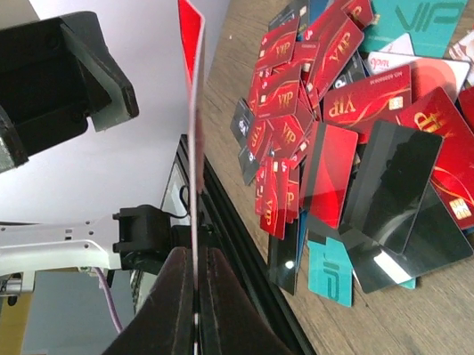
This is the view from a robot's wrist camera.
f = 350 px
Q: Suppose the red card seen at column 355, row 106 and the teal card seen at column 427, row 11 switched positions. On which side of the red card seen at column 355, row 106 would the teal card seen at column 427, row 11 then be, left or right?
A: left
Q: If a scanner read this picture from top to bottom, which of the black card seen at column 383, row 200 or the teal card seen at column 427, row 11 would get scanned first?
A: the teal card
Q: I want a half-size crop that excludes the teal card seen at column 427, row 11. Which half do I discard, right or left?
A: right
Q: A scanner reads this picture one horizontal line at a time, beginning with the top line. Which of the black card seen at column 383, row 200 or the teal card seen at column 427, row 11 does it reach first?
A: the teal card
